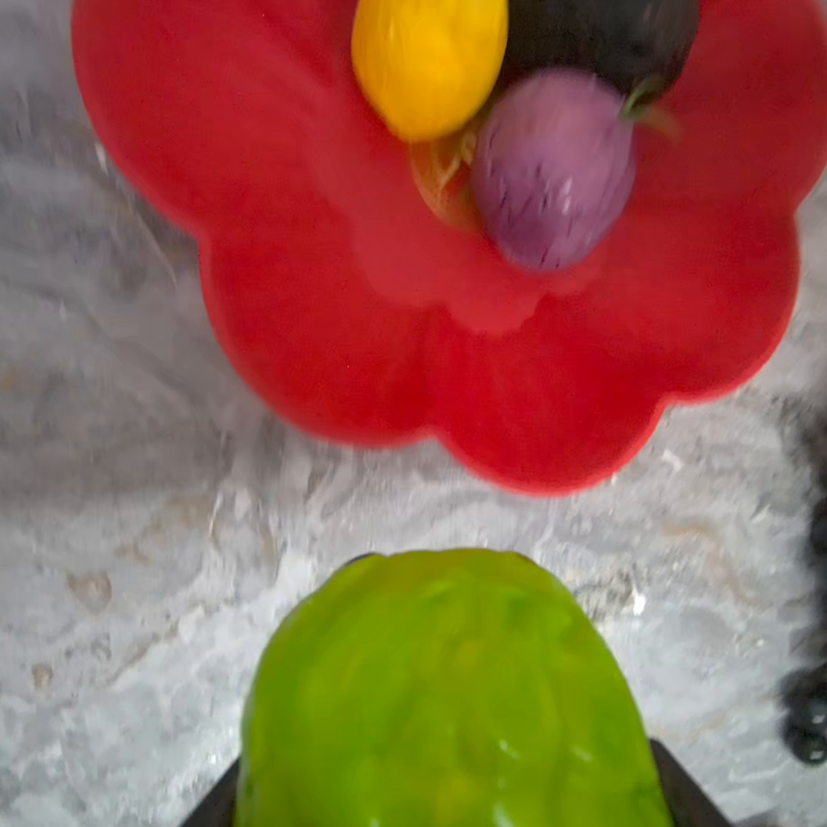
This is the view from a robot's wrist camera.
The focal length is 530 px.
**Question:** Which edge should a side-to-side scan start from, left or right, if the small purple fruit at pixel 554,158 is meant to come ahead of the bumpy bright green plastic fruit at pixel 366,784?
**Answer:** right

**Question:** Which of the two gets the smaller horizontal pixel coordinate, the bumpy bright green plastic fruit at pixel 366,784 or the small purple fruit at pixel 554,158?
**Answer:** the bumpy bright green plastic fruit

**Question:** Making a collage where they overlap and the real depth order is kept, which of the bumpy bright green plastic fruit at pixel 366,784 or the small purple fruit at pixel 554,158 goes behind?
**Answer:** the small purple fruit

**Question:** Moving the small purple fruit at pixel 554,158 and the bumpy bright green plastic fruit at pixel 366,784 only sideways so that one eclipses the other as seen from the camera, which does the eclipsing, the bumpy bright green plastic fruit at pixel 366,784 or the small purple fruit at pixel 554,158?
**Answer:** the bumpy bright green plastic fruit

